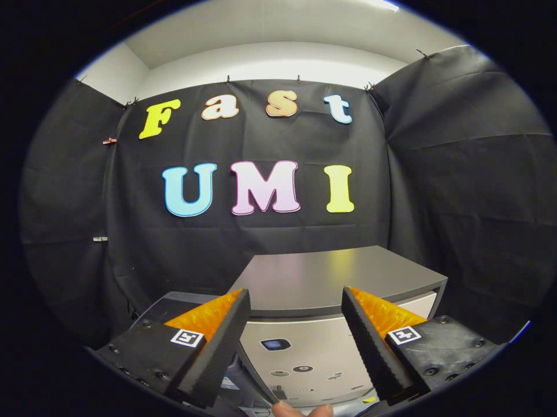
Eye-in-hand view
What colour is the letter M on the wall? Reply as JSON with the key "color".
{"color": "pink"}
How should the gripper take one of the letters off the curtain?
Pinch its edge and pull gently.
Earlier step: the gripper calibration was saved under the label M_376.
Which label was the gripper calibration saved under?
M_376
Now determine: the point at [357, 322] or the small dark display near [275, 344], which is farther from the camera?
the small dark display near [275, 344]
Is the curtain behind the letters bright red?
No, it's black.
